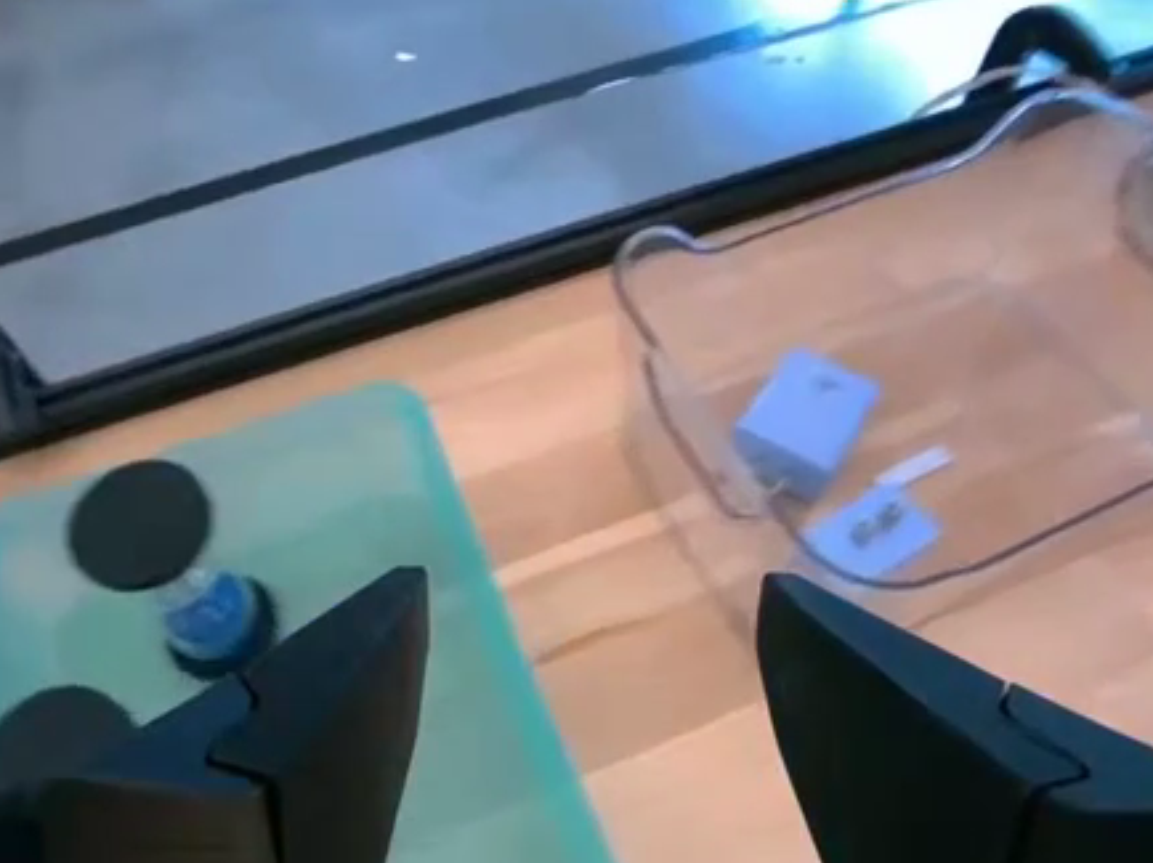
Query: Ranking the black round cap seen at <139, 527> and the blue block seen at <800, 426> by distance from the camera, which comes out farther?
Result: The blue block
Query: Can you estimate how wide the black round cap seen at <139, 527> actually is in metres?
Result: Around 0.044 m
